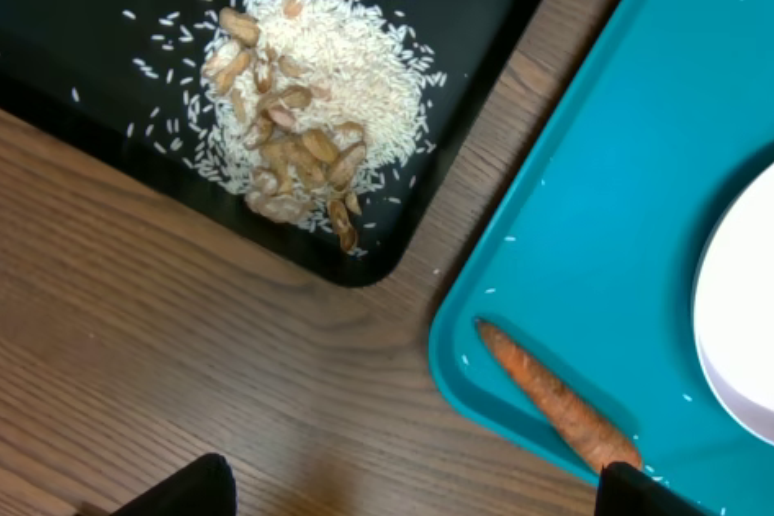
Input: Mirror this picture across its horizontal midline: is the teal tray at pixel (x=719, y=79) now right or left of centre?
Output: right
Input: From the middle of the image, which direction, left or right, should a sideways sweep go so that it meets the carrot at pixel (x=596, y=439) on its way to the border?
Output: right
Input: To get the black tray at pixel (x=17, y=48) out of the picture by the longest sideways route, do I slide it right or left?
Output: right
